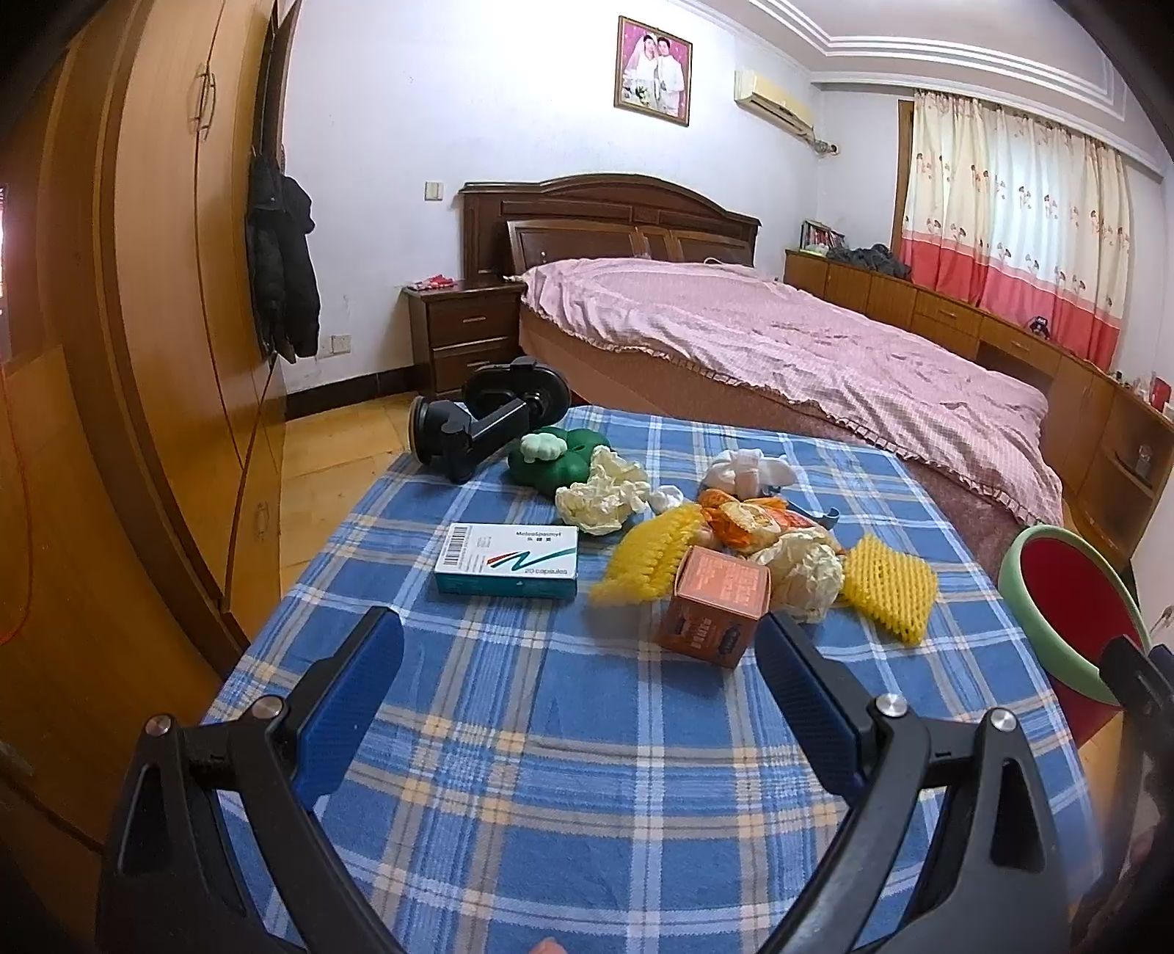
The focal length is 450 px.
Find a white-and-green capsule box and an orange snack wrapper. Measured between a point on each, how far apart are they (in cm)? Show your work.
White-and-green capsule box: pixel (507, 571), depth ~ 26.5 cm
Orange snack wrapper: pixel (749, 518), depth ~ 26.8 cm
Offset in the image plane ~ 15.3 cm
Depth offset = 26.8 - 26.5 = 0.3 cm
Distance = sqrt(offset in the image plane**2 + depth offset**2) = sqrt(15.3**2 + 0.3**2) = 15.3 cm
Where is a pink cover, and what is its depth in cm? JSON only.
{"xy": [793, 353], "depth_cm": 103.1}
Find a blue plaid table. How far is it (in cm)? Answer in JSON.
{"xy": [588, 771], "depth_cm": 17.8}
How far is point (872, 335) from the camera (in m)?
1.527
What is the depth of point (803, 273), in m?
2.983
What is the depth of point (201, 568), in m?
0.423
